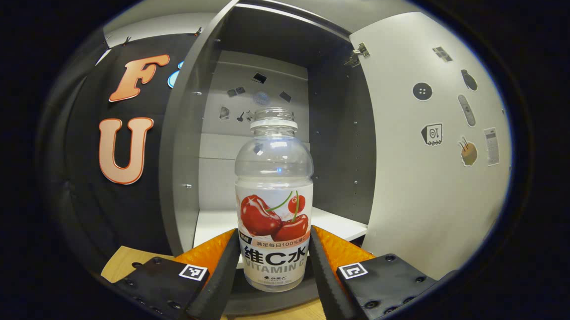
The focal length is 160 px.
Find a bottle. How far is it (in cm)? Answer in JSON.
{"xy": [274, 163], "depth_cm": 10.4}
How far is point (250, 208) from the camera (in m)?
0.10
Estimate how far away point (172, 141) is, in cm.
13.2
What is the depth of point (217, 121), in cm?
44.1
